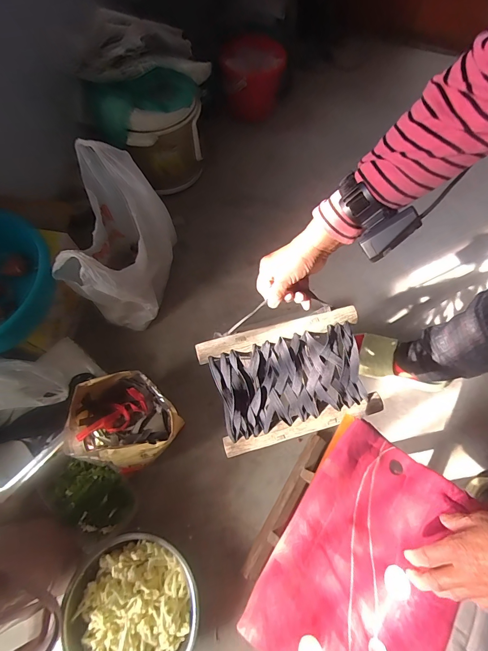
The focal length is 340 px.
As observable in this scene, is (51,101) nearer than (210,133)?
Yes

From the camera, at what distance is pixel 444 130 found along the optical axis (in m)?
0.322

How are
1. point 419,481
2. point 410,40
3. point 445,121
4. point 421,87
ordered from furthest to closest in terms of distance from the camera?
point 421,87 → point 410,40 → point 419,481 → point 445,121

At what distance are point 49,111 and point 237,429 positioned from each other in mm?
966

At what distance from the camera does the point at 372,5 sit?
128.1 cm

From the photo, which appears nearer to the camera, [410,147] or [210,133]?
[410,147]

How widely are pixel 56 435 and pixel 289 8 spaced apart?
4.717ft

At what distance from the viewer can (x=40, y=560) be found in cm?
63.6

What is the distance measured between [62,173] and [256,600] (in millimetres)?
1206

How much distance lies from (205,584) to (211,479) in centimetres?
18.8

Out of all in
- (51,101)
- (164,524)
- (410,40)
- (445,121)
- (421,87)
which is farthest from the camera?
(421,87)

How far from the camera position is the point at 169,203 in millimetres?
1044

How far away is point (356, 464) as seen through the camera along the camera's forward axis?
0.483 meters

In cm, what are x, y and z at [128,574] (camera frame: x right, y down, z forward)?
(-21.5, 46.6, 63.0)

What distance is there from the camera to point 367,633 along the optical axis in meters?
0.411

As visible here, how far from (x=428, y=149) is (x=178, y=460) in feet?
2.399

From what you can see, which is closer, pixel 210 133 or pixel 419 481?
pixel 419 481

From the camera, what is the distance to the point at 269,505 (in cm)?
73.2

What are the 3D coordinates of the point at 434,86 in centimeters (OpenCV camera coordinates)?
(18.0, -22.6, 31.9)

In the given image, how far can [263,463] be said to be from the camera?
774mm

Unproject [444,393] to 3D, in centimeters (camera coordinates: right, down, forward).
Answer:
(48.6, 16.5, 81.6)

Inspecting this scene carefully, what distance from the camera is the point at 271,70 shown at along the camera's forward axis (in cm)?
107.9

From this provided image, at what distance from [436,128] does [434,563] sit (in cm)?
46.4
